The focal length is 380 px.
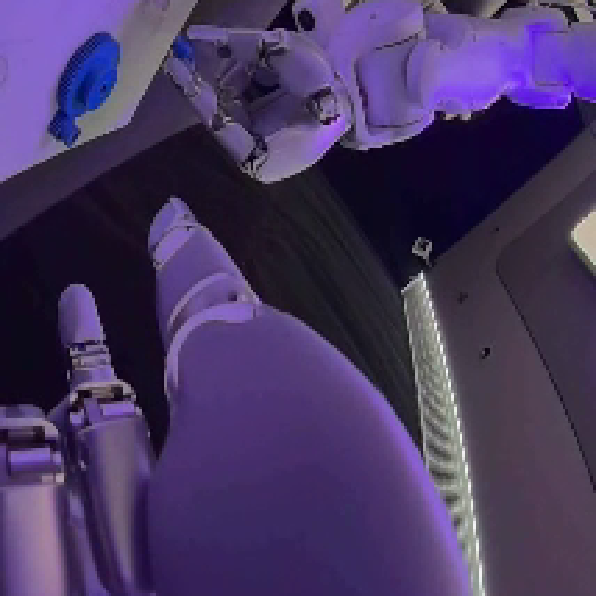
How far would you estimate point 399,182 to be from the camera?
292.5cm

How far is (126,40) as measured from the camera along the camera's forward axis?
0.282 m

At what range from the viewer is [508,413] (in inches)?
82.17

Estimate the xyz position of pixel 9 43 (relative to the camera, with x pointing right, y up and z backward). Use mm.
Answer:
(-147, 123, -154)

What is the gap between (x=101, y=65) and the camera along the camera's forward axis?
0.247 m

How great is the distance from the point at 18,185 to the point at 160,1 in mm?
186

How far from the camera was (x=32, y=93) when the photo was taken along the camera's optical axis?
204 millimetres

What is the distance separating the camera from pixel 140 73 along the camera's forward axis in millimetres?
356

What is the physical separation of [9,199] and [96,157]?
0.490 ft

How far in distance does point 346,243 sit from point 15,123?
235.4 cm

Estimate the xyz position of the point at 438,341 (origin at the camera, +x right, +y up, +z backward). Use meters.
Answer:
(1.038, -0.224, -2.755)

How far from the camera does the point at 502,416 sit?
2101 millimetres

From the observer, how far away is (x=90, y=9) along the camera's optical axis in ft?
0.675

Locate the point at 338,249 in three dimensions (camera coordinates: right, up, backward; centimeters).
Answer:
(24.2, 23.1, -229.3)

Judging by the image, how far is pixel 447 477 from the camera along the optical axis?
6.826ft
